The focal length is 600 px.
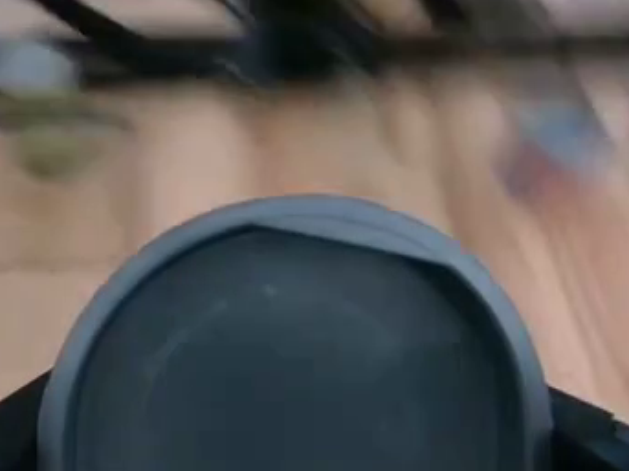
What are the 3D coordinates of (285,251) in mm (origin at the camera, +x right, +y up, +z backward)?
(-5, -2, -86)

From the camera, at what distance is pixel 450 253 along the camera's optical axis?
0.08m

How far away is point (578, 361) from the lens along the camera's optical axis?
445 millimetres

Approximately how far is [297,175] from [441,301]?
45.4 centimetres

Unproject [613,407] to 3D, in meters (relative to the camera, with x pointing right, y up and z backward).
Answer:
(0.197, -0.116, -0.425)

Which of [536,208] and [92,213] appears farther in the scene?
[536,208]

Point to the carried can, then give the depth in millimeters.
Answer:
(294, 413), 83 millimeters

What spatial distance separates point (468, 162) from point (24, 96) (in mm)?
384

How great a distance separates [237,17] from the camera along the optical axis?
2.236ft

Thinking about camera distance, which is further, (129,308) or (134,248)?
(134,248)

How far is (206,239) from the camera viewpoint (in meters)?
0.08

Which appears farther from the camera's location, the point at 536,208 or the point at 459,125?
the point at 459,125

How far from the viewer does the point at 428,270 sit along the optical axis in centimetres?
8.7

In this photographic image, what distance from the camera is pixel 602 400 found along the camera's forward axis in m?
0.43

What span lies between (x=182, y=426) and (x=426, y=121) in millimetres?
547

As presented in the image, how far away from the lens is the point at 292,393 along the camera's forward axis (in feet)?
0.27

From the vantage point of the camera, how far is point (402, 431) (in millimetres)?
85

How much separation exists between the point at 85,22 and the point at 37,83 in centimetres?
10.6
